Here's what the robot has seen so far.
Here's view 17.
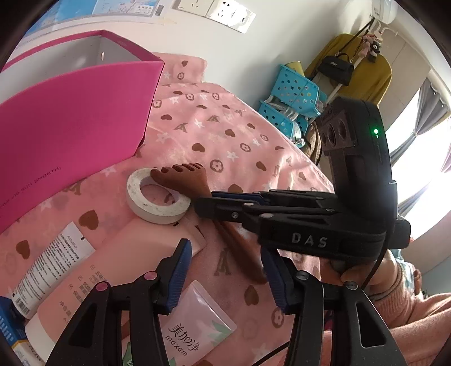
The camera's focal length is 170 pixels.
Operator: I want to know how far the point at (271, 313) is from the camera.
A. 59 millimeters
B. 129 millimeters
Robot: B
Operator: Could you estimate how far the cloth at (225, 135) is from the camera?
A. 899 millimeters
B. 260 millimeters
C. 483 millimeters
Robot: B
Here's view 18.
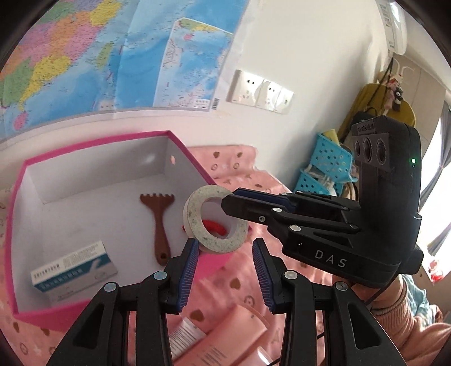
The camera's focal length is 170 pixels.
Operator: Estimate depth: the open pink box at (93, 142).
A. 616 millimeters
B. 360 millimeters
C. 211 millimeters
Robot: C
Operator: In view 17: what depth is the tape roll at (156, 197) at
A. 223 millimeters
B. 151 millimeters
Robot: B
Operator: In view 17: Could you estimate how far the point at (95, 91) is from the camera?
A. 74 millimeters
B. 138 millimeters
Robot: A
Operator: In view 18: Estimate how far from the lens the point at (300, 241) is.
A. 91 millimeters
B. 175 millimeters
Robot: A
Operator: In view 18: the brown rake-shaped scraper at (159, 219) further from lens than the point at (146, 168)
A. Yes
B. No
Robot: B
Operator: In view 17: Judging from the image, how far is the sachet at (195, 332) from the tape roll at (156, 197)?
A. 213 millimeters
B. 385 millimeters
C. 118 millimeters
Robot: C
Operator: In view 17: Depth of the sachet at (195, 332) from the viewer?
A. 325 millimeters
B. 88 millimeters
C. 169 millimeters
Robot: B
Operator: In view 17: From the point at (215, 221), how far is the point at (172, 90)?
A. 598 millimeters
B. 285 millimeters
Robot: B
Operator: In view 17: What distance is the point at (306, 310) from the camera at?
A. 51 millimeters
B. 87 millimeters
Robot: A
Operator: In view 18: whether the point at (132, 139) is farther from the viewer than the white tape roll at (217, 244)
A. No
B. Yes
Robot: B
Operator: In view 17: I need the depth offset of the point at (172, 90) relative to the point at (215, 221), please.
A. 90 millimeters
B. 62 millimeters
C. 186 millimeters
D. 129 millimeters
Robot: D
